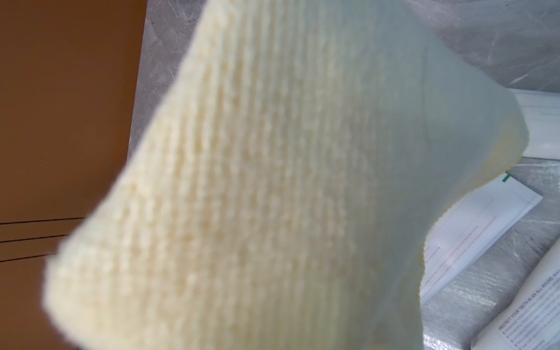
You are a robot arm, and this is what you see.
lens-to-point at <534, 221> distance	7.7 inches
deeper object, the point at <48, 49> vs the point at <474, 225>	The point at <48, 49>
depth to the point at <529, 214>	7.8 inches
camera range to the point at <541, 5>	7.6 inches
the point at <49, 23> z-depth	23.5 inches
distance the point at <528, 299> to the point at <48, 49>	33.2 inches
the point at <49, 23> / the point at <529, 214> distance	33.2 inches
